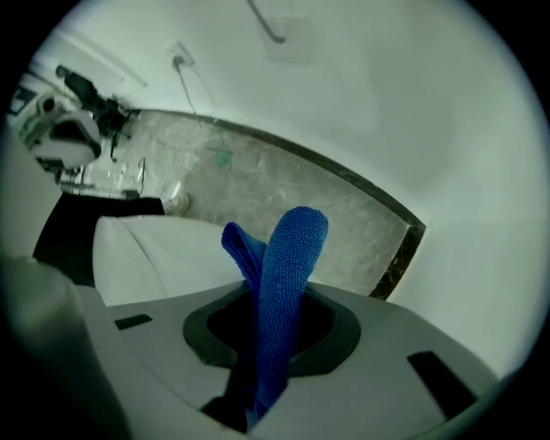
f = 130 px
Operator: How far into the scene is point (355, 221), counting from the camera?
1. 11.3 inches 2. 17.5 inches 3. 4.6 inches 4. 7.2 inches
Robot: 2
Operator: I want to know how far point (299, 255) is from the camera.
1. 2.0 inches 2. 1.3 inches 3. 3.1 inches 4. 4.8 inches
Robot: 3
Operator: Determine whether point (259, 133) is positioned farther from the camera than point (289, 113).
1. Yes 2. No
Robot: 1
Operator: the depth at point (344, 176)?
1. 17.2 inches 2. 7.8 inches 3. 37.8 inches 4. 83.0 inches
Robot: 1
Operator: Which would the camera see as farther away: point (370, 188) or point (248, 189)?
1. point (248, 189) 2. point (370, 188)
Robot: 1
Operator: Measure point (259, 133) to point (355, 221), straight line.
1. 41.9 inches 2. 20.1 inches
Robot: 2
